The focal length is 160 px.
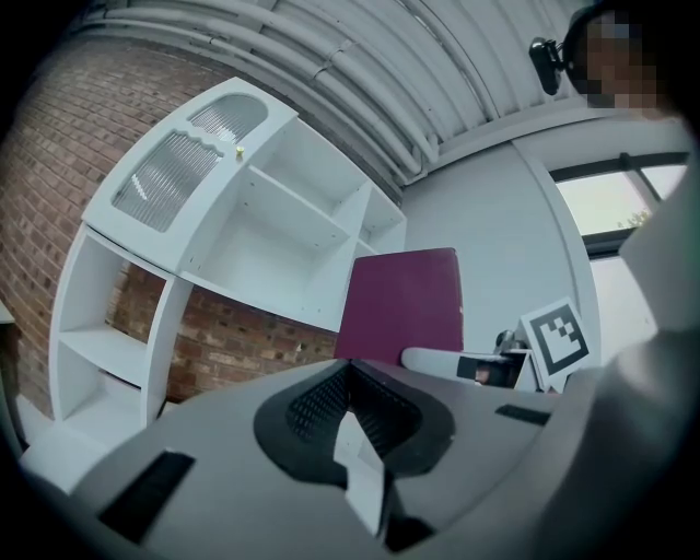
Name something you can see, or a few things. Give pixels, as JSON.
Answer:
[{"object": "window", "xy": [622, 201]}]

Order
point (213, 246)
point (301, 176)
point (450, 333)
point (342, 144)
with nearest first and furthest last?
point (450, 333)
point (213, 246)
point (301, 176)
point (342, 144)

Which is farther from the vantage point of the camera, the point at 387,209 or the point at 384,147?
the point at 384,147

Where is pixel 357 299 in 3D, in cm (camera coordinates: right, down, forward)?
(1.2, 3.1, 25.2)

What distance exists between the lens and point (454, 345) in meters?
0.152

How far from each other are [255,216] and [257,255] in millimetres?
155

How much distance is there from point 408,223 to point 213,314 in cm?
137.9

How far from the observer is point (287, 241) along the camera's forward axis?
65.5 centimetres

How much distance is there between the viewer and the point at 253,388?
6.3 centimetres

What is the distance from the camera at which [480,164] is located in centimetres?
93.2

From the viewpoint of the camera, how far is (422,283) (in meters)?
0.205

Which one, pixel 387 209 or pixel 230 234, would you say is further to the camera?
pixel 387 209

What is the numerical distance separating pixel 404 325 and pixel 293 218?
1.664ft

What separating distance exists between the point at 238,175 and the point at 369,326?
481mm

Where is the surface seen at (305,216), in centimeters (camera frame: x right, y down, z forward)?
(-14.3, -20.7, 51.1)

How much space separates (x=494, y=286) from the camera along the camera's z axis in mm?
675

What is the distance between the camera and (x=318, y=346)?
30.48 inches

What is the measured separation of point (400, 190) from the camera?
1.476 meters
